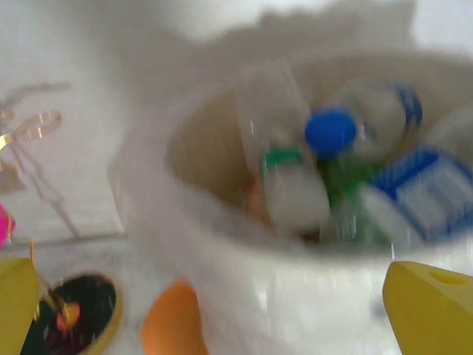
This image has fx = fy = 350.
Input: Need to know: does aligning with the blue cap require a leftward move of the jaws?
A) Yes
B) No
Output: B
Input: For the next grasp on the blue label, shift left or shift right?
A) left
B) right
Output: B
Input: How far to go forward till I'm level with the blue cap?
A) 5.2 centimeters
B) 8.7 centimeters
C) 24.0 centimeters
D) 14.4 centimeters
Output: D
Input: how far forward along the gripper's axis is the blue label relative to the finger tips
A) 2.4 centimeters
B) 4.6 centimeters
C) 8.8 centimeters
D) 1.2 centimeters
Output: C
